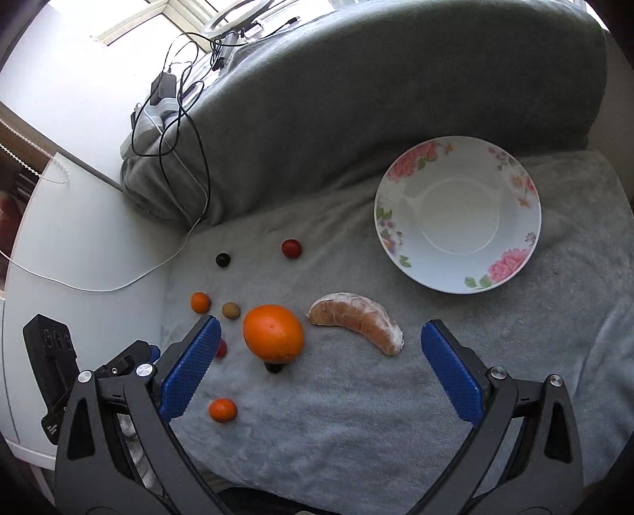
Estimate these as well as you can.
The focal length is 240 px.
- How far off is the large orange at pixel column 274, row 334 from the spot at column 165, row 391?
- about 7.0 inches
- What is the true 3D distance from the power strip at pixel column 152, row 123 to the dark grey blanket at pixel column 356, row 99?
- about 13.2 inches
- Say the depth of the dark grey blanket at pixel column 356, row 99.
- about 8.6 inches
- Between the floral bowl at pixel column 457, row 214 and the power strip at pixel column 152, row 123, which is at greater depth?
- the power strip
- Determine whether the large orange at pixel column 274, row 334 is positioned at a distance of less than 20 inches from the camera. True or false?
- true
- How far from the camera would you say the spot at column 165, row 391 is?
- about 2.3 inches
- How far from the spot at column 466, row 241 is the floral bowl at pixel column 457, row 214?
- about 1.3 inches
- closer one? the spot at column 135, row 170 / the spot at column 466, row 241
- the spot at column 466, row 241
